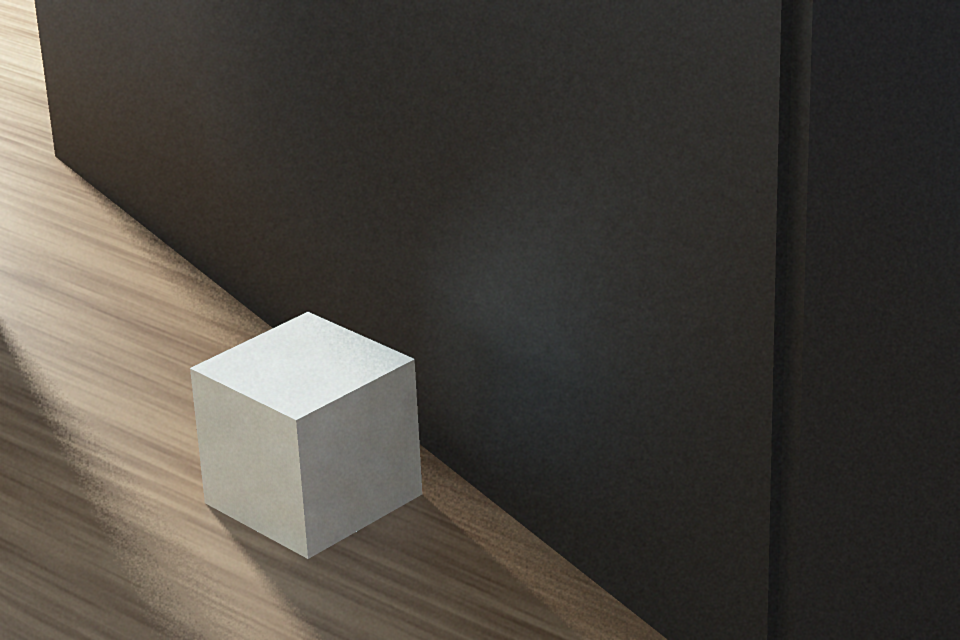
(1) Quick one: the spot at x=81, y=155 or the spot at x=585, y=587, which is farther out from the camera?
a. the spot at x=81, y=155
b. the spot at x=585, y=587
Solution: a
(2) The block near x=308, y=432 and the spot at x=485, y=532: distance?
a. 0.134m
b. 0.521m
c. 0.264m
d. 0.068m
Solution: d
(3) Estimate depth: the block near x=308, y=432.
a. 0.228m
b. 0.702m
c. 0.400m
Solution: b
